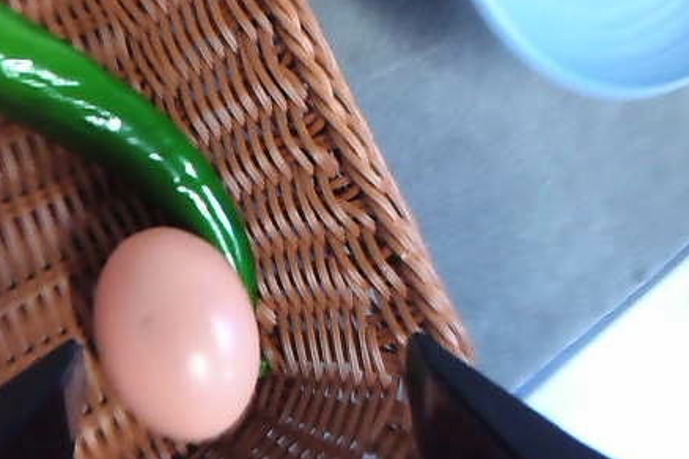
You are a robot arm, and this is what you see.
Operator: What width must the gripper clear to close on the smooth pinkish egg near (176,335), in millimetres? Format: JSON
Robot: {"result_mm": 43}
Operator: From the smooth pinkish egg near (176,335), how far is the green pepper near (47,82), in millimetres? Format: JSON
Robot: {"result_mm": 76}
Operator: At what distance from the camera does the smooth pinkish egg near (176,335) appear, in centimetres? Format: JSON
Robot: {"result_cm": 18.4}
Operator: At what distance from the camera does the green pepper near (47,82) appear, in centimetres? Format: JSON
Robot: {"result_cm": 19.2}
